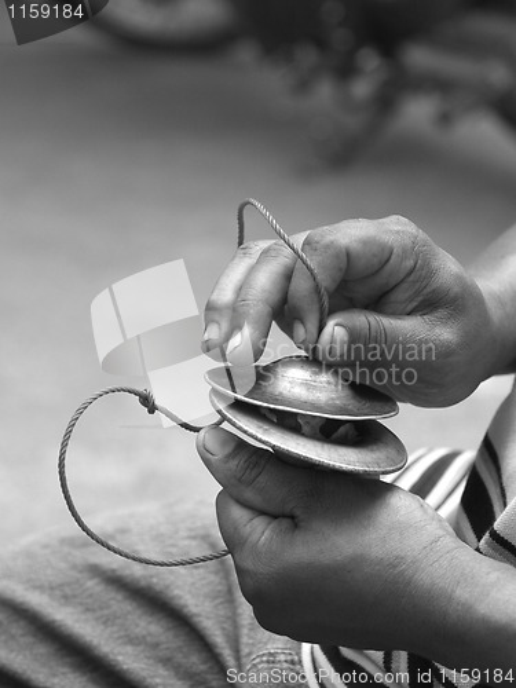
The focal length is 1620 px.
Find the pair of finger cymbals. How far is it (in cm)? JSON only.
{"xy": [310, 414], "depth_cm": 55.4}
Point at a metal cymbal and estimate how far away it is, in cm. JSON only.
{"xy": [314, 450], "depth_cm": 54.5}
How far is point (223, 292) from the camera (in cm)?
61.3
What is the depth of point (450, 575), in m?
0.569
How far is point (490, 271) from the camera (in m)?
0.732
